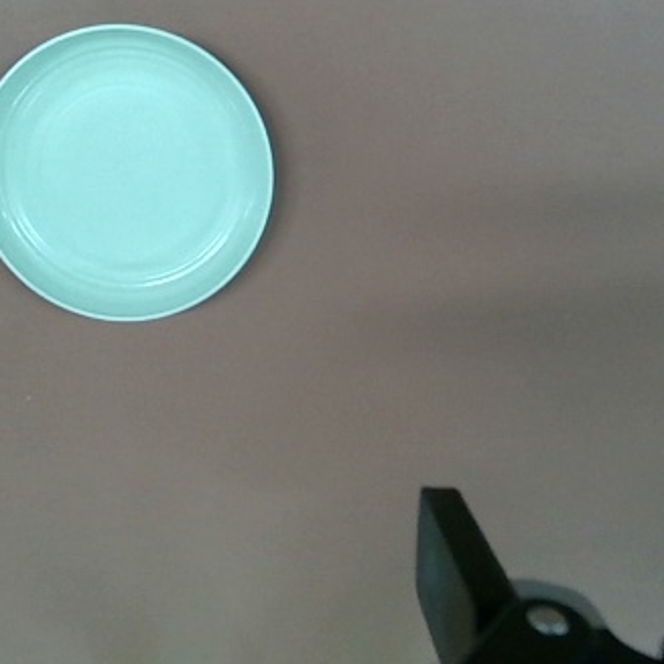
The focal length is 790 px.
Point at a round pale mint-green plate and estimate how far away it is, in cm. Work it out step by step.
Position in the image: (122, 155)
Edge pixels: (122, 25), (122, 319)
Size in pixels = 319 − 25 = 294 px
True size ≈ 19.8 cm
Distance from the camera = focal length × true size ÷ size in pixels = 790 × 19.8 ÷ 294 = 53.2 cm
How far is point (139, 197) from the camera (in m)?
0.540
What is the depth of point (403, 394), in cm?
57.6
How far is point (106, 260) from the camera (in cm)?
54.9
